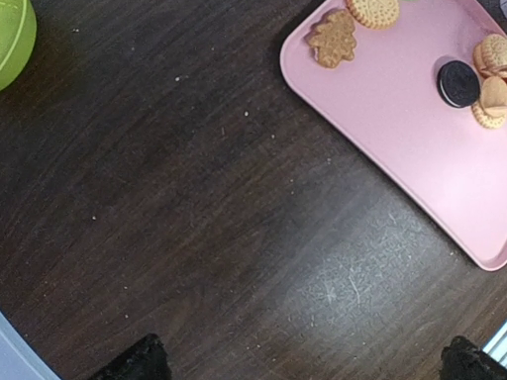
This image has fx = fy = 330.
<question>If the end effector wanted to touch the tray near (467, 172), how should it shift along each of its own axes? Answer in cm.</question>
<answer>15.9 cm to the right, 2.2 cm down, 21.5 cm forward</answer>
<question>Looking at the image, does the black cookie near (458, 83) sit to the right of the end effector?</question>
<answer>Yes</answer>
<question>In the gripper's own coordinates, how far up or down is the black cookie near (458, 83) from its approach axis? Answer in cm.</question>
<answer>6.1 cm up</answer>
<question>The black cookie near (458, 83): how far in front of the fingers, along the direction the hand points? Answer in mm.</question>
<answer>234 mm</answer>
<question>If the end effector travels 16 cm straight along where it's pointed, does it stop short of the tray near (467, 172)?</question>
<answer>Yes</answer>
